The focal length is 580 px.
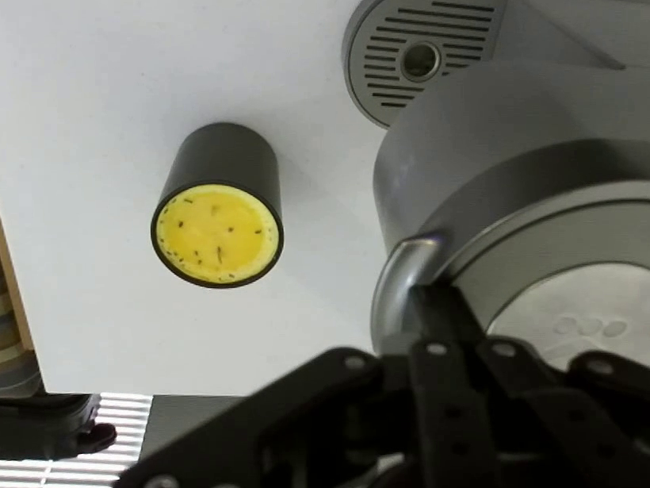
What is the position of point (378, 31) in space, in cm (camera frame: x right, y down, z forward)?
(3.6, -14.2, 39.3)

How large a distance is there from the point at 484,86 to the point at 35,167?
383 mm

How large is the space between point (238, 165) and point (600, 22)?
0.240 m

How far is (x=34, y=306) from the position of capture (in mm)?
555

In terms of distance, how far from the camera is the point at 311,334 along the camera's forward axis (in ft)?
1.962

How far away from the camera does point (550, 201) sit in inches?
6.28

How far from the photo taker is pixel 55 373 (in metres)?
0.608

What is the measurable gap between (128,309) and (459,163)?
44.5cm

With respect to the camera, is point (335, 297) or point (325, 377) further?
point (335, 297)

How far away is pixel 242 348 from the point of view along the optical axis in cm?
60.3

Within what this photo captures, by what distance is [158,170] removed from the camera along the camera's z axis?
48.0 cm

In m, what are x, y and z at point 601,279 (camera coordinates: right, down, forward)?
(0.082, 0.011, 0.172)

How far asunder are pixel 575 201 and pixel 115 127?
0.385 metres

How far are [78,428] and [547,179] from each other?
1047 millimetres

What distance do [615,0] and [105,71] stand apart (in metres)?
0.360

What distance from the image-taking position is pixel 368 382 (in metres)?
0.115

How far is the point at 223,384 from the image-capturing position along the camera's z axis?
24.96 inches

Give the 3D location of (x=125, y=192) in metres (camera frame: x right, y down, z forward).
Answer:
(-0.166, -0.043, 0.491)

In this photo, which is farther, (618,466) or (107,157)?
(107,157)

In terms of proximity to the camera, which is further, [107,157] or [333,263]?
[333,263]

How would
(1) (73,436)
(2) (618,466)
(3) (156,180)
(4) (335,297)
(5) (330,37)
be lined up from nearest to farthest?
(2) (618,466)
(5) (330,37)
(3) (156,180)
(4) (335,297)
(1) (73,436)

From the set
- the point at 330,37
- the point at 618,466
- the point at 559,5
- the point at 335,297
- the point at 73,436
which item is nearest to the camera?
the point at 618,466

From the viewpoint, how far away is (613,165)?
0.165 meters
